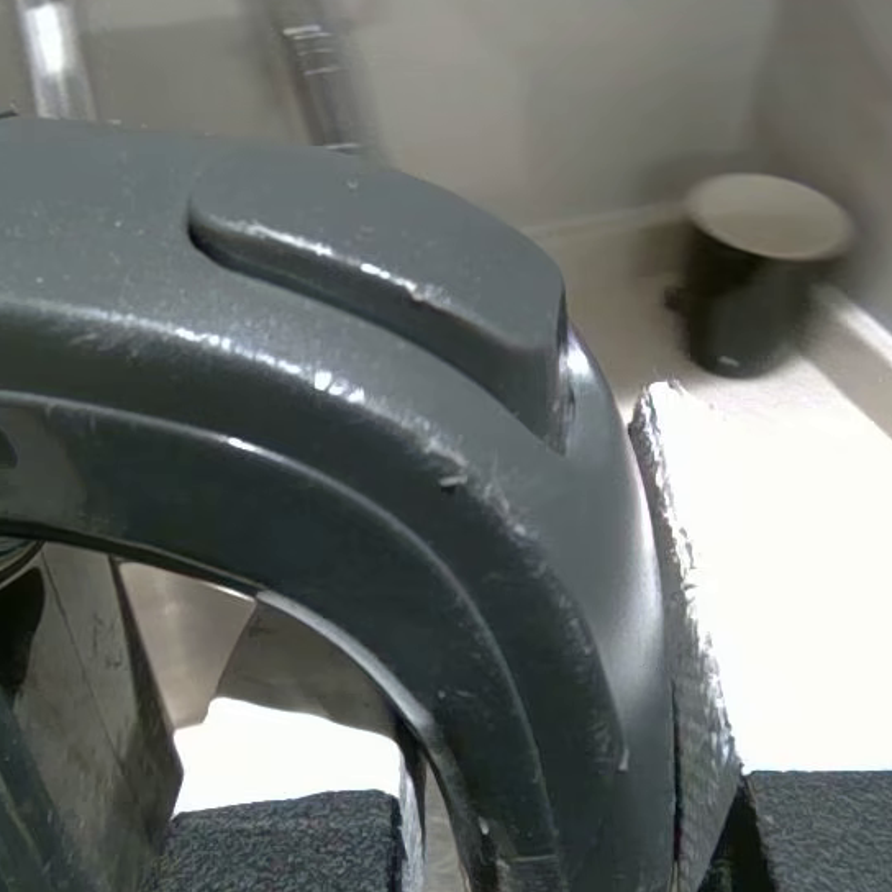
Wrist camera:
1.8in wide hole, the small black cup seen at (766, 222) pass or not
Nope.

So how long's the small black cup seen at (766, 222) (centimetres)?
12.1cm.

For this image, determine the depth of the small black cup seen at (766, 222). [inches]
24.3in.

